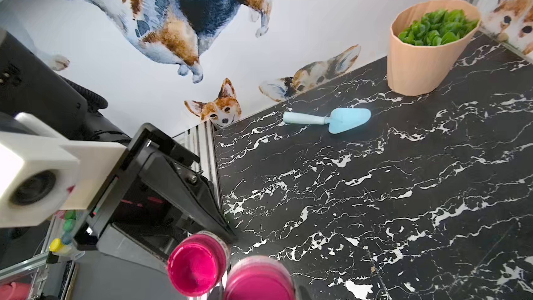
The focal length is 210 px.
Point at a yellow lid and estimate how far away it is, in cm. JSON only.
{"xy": [56, 245], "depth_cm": 54.4}
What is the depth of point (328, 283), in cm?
35.9
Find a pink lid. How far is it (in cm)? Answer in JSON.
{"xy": [260, 290], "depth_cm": 8.6}
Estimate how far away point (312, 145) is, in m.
0.49
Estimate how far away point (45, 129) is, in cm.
10.7
